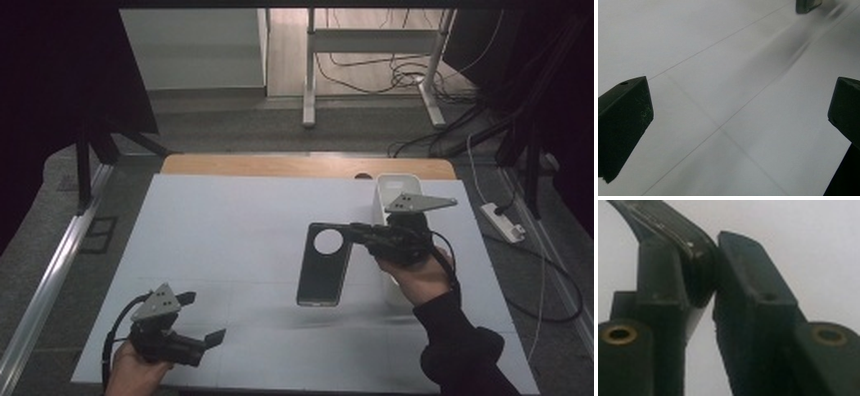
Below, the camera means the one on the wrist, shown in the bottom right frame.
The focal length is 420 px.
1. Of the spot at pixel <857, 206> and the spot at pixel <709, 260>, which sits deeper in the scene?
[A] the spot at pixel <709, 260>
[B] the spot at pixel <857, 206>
[B]
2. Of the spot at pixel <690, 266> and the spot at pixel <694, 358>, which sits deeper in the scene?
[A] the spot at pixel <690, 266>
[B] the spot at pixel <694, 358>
[B]
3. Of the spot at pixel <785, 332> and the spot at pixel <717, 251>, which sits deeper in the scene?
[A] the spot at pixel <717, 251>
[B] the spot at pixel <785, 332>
[A]
